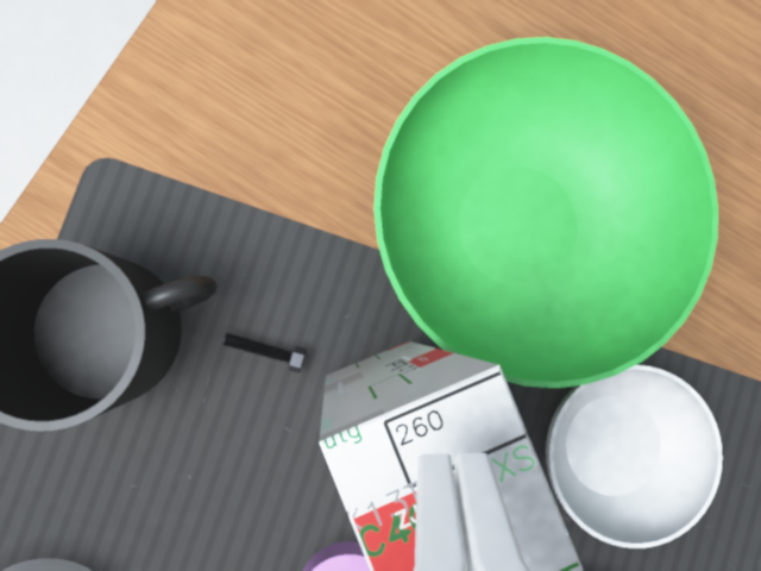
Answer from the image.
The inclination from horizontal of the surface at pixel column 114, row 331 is 0 deg.
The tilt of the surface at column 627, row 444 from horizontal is 0 deg.
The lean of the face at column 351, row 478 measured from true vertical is 90 deg.
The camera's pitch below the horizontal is 84 deg.
